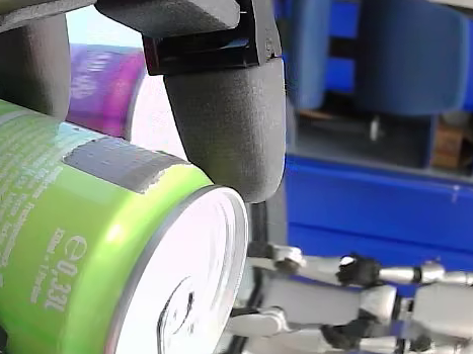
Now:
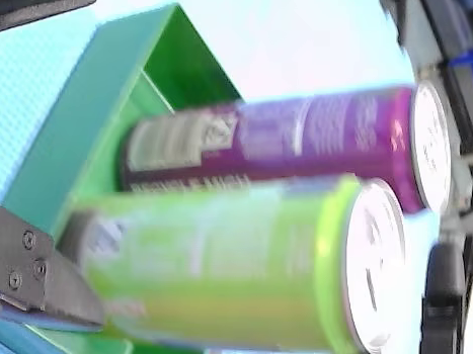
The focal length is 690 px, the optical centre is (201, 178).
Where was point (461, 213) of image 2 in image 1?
[233, 312]
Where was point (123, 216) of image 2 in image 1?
out of view
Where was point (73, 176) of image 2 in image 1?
out of view
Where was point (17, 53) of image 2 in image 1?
out of view
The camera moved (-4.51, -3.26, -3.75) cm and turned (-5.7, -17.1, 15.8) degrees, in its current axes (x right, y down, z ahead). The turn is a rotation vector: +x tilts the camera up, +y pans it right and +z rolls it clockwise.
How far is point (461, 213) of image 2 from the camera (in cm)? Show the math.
Same point in image 1: (233, 312)
Lens distortion: too large to triangulate
Estimated depth: about 246.6 cm
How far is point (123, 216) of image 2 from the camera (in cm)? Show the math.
Same point in image 1: out of view, so can't triangulate
Estimated depth: about 23.6 cm
